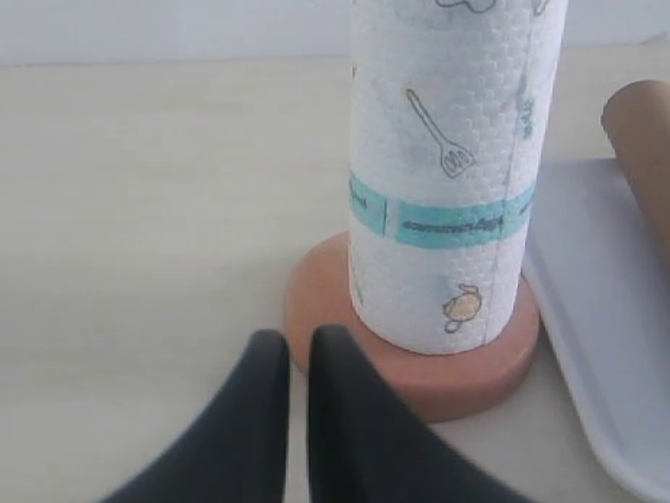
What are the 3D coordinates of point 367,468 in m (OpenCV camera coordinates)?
(0.003, 0.022, 0.076)

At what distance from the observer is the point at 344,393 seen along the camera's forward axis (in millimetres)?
94

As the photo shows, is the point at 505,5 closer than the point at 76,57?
Yes

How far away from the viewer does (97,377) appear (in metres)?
0.355

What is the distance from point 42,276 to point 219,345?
0.125 m

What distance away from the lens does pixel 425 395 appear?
0.336 m

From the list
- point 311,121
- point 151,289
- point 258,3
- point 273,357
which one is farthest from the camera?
point 258,3

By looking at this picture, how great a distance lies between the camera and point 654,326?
384 millimetres

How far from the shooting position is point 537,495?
307mm

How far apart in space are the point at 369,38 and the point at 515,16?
1.90 inches

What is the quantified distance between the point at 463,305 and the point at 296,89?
0.356 metres

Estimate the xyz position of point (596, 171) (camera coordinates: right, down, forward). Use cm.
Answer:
(17.8, -5.5, 49.9)

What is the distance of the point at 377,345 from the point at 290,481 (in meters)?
0.074

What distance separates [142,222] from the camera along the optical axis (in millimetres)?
460

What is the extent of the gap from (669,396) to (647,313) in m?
0.057

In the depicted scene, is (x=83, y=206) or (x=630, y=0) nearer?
(x=83, y=206)

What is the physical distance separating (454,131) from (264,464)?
7.73 inches

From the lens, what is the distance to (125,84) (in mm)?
627

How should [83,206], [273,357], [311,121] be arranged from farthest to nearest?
[311,121], [83,206], [273,357]

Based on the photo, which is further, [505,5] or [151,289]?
[151,289]

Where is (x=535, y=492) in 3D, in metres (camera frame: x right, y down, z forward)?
(0.083, 0.100, 0.308)

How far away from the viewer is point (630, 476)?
312 mm

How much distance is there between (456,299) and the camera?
1.031ft
